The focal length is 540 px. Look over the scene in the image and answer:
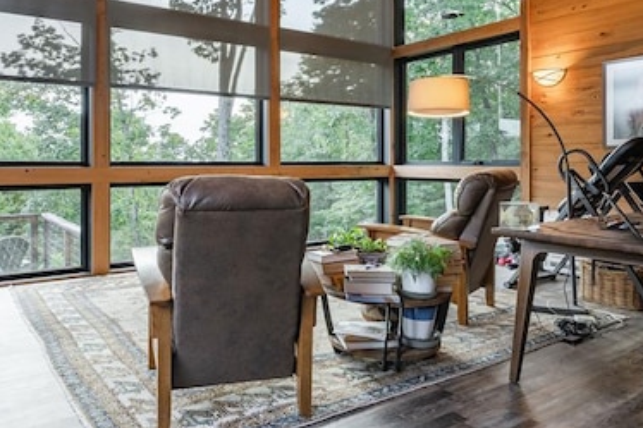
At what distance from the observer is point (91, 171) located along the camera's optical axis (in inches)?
181

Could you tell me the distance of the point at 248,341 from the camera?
214 centimetres

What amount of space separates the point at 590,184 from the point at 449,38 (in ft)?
9.33

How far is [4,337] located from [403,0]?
18.7 ft

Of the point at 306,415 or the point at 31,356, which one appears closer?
the point at 306,415

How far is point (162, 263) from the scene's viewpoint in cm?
233

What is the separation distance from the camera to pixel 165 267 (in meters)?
2.29

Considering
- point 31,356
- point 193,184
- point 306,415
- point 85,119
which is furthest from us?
point 85,119

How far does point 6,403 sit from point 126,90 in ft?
10.4

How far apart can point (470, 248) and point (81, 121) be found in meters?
3.42

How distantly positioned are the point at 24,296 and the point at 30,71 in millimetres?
1813

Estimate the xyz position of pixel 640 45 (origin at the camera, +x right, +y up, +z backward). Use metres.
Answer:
(2.65, 1.42, -4.68)

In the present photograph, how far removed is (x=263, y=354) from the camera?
218cm

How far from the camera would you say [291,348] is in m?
2.23

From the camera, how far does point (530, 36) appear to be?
17.7ft

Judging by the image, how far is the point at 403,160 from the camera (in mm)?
6872

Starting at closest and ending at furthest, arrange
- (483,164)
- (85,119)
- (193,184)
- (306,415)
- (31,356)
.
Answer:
(193,184) → (306,415) → (31,356) → (85,119) → (483,164)

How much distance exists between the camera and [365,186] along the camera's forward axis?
682cm

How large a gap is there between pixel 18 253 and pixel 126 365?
234 centimetres

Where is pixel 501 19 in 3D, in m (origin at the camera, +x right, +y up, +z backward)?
(1.86, 2.04, -5.68)

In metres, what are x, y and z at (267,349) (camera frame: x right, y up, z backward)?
(-0.22, -0.53, -2.18)

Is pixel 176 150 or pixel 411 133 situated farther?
pixel 411 133

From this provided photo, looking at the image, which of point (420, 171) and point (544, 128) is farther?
point (420, 171)
